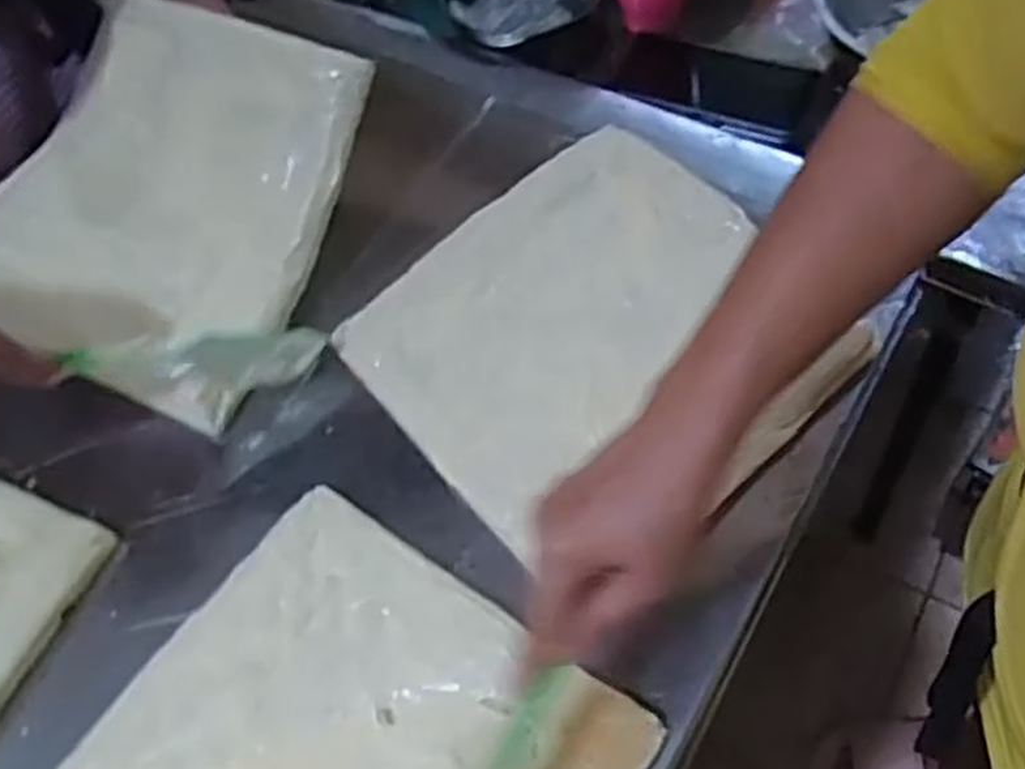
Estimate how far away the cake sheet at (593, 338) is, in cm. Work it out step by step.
Opposite edges: (440, 478), (747, 215)
True size ≈ 24.9 cm
Size in the image = √((747 - 440)² + (478 - 215)²) = 404 px
Focal length ≈ 980 px
Distance from the camera = focal length · true size / size in the image = 980 · 24.9 / 404 = 60.4 cm
